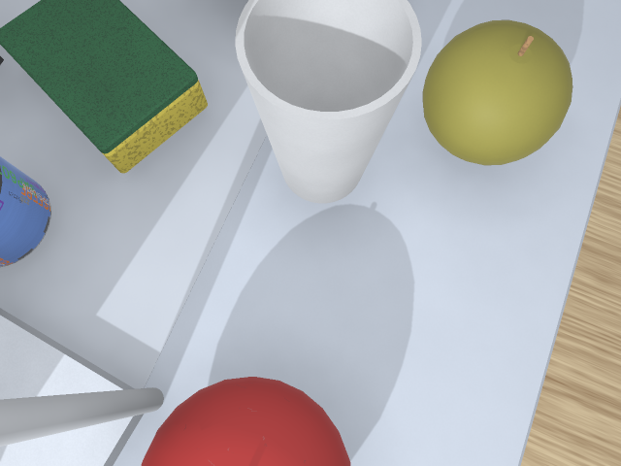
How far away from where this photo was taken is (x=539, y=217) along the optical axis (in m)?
0.26

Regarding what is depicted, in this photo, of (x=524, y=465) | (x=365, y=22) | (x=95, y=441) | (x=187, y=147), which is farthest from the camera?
(x=524, y=465)

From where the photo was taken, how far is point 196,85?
0.25m

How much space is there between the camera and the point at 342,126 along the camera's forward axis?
0.16 m

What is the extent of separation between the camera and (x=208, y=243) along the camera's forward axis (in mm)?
254

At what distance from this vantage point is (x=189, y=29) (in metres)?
0.29

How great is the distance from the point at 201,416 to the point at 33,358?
10.7cm

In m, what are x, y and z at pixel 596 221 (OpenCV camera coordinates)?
(0.534, -0.021, 0.887)

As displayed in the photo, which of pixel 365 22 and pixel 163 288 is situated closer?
pixel 365 22

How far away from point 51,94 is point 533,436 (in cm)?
83.8

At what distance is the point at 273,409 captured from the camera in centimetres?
17.1

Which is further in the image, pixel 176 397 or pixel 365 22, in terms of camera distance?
pixel 176 397

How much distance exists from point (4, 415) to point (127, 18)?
8.57 inches

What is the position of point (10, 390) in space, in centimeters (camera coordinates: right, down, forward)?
(-13.9, 7.3, 21.9)

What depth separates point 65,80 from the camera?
0.810 feet

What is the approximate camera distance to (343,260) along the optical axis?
25.1 centimetres

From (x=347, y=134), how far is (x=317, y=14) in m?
0.06

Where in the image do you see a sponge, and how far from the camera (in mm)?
(106,74), 248 mm
